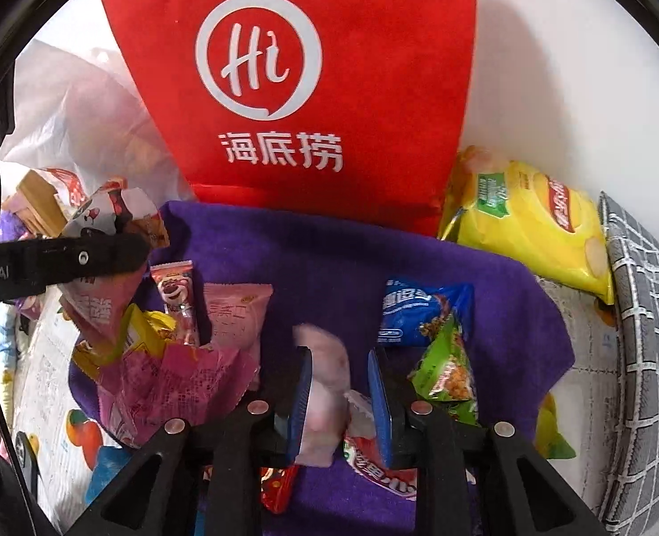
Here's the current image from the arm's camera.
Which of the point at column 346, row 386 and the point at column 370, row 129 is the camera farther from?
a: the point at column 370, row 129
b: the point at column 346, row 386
b
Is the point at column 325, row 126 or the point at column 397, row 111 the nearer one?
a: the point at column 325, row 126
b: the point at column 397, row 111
b
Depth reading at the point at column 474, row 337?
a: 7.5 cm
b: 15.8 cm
b
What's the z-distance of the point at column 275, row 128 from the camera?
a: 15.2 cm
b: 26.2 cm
a
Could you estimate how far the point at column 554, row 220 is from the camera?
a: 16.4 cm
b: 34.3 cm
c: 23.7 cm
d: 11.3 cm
a
